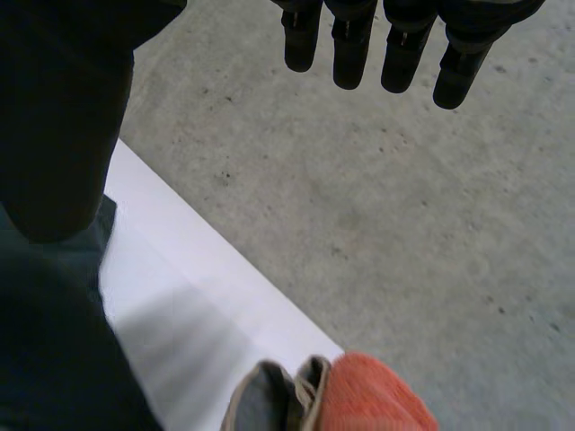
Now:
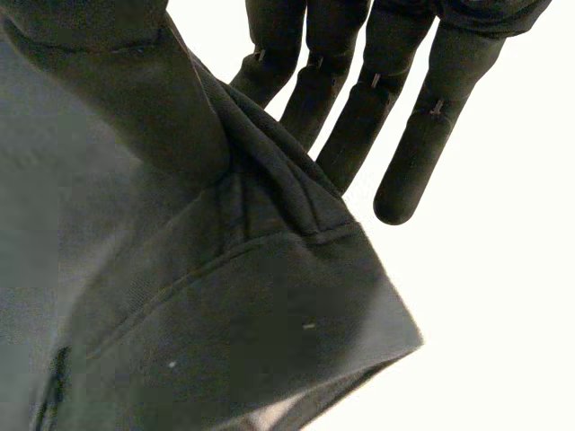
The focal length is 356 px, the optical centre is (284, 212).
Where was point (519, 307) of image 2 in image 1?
[516, 145]
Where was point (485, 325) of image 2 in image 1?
[473, 163]
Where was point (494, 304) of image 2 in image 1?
[489, 140]
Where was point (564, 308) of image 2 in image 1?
[566, 149]
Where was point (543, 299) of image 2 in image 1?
[545, 137]
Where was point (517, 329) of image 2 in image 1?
[508, 170]
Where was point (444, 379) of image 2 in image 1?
[415, 221]
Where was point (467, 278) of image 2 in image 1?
[464, 107]
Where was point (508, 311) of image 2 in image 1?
[503, 148]
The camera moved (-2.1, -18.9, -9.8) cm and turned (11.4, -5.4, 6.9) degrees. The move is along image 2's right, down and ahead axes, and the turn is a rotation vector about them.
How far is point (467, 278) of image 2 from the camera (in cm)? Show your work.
Match in image 1: (464, 107)
Lens distortion: small
With the camera's turn undone = (464, 107) rotated by (-11.4, 5.4, -6.9) degrees = (489, 154)
Shift in y = 154 - 278 = -124 px
Pixels from centre = 154 - 212 = -58 px
Depth = (focal length × move down - pixels from centre × move ahead) / shift = (356 × (-18.9) - (-58) × (-9.8)) / (-124) = (-6728.4 - 568.4) / (-124) = -7296.8 / (-124) = 58.8 cm
